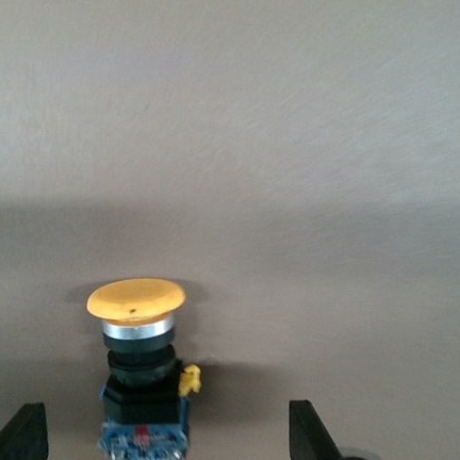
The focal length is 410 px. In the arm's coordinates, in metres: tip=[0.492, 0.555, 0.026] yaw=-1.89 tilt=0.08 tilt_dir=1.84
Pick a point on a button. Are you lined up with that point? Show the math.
Button: pixel (137, 373)
Where the gripper would land: (168, 406)
Offset right in the picture ≈ -0.012 m
Offset up in the picture ≈ 0.014 m
Picture right, in the arm's axes = (cos(yaw), sin(yaw)) = (cos(-1.89), sin(-1.89)) = (-0.314, -0.949)
Picture up, in the arm's axes = (-sin(yaw), cos(yaw)) = (0.949, -0.314)
Move = offset right × picture right + offset up × picture up = -0.012 × (-0.314, -0.949) + 0.014 × (0.949, -0.314) = (0.017, 0.007) m
New position = tip + move = (0.492, 0.555) + (0.017, 0.007) = (0.509, 0.562) m
Distance to move = √(0.017² + 0.007²) = 0.018 m
Lined up (within 0.02 m)? 0.018 < 0.02, so yes
